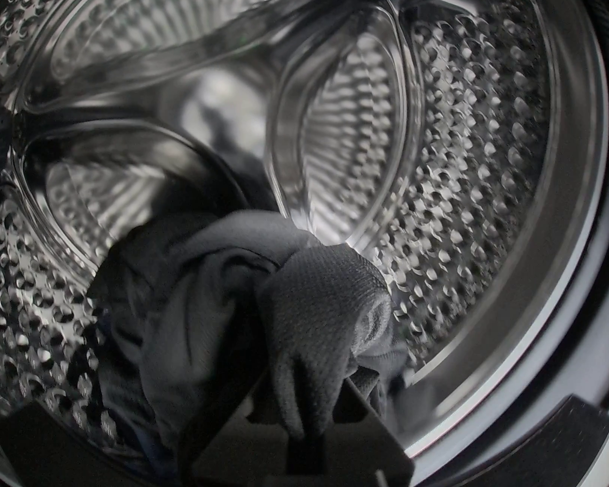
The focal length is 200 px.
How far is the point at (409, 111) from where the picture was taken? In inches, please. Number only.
9.4

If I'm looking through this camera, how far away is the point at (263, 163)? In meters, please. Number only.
0.172

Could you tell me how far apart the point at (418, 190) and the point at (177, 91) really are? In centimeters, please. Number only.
31.7

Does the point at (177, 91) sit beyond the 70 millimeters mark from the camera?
yes

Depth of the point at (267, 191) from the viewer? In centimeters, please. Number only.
18.5

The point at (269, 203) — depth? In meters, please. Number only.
0.190

